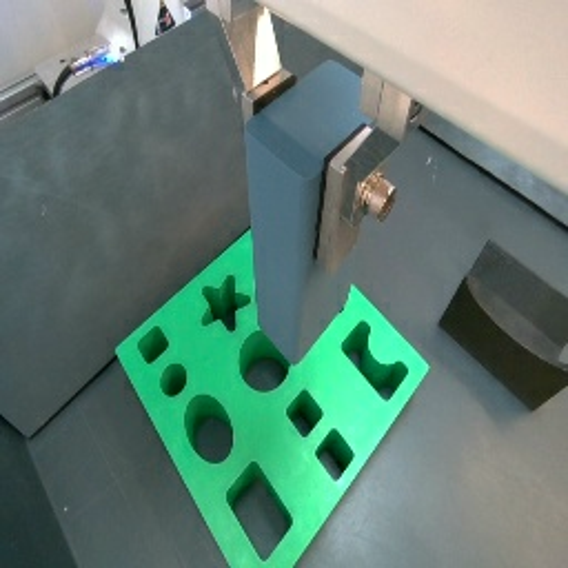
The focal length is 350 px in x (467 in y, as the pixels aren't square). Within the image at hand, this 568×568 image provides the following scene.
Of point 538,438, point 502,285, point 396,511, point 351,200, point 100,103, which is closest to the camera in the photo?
point 351,200

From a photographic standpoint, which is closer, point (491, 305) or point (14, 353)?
point (14, 353)

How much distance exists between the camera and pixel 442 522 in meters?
0.329

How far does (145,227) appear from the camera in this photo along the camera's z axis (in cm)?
39.7

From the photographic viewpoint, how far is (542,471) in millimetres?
348

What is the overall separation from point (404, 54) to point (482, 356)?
0.395 m

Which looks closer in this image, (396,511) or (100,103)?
(100,103)

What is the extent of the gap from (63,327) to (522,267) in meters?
0.518

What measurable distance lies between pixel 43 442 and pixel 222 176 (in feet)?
0.996

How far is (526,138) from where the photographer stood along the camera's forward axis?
60mm

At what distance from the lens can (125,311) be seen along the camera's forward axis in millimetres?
402

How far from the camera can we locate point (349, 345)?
0.385 metres

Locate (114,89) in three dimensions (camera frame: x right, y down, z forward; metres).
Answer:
(-0.148, -0.134, 0.313)

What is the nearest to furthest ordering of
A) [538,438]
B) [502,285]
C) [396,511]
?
[396,511], [538,438], [502,285]

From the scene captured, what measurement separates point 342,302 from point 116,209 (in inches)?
10.66

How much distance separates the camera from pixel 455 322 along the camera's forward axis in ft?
1.306

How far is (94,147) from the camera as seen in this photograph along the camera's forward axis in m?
0.321

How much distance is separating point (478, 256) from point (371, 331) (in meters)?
0.172

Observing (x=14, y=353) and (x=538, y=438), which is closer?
(x=14, y=353)

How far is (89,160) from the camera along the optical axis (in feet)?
1.058

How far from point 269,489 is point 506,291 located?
31.2 centimetres

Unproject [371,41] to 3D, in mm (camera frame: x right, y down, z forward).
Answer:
(20, -39, 72)

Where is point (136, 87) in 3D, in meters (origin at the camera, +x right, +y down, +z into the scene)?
(-0.134, -0.142, 0.327)
